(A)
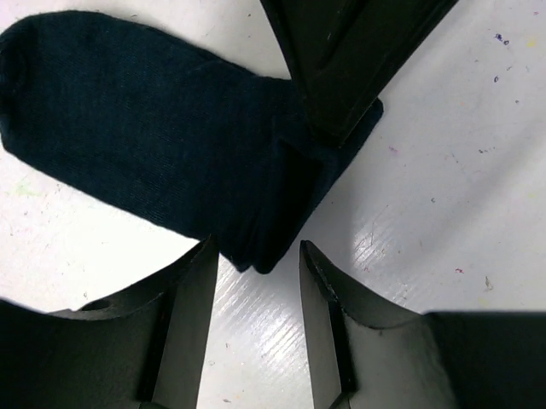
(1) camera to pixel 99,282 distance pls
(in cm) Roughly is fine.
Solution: 18
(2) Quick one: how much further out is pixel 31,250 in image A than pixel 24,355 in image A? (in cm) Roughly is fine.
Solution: 15
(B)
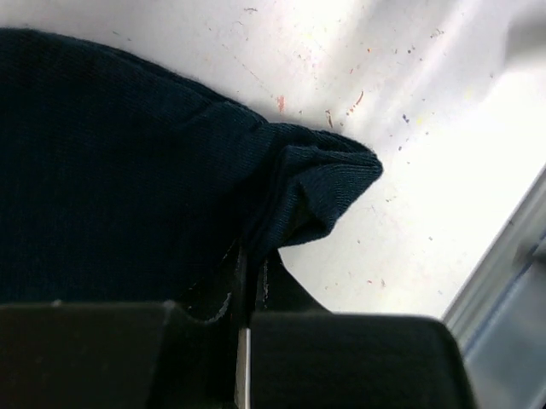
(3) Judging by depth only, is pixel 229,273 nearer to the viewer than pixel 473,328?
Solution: Yes
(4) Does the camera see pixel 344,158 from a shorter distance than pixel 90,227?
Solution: No
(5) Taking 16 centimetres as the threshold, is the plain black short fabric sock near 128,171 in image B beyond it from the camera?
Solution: No
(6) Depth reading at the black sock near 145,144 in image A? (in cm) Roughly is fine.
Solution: 17
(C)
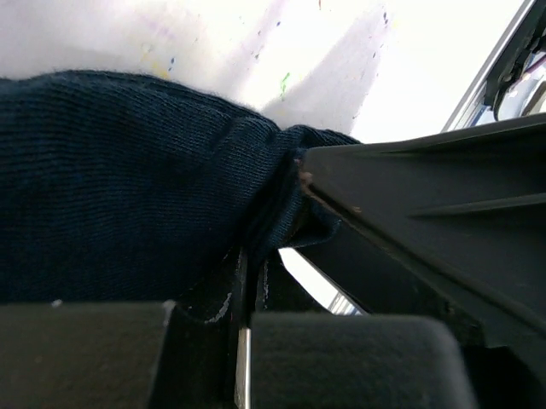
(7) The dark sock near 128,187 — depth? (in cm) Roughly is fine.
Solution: 9
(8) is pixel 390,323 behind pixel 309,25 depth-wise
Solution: No
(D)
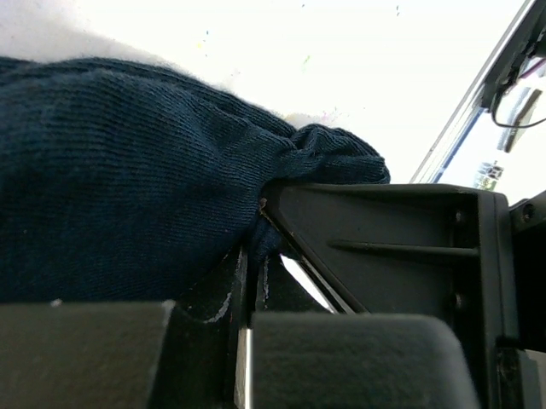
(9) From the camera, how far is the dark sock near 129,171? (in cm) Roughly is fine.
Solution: 8
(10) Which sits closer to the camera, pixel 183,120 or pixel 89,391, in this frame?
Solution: pixel 89,391
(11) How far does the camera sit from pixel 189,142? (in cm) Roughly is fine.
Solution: 9
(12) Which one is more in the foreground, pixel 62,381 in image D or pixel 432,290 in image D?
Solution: pixel 62,381 in image D
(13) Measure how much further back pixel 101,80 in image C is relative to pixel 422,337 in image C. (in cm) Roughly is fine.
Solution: 4
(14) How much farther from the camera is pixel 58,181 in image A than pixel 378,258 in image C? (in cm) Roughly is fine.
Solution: 3
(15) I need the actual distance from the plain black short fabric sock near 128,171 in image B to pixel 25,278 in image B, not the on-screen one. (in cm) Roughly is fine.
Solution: 5
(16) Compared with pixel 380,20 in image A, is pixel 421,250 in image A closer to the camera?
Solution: No
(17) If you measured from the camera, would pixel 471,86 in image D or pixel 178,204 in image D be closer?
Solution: pixel 178,204 in image D
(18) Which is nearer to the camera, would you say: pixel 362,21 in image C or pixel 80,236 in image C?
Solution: pixel 80,236 in image C
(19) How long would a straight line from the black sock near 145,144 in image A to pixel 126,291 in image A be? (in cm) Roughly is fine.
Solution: 10
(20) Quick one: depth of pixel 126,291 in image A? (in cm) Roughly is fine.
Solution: 9
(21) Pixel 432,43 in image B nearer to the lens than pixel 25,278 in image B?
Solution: No
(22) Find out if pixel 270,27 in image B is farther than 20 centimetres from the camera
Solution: No
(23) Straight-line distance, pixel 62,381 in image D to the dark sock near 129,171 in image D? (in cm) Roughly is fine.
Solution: 6
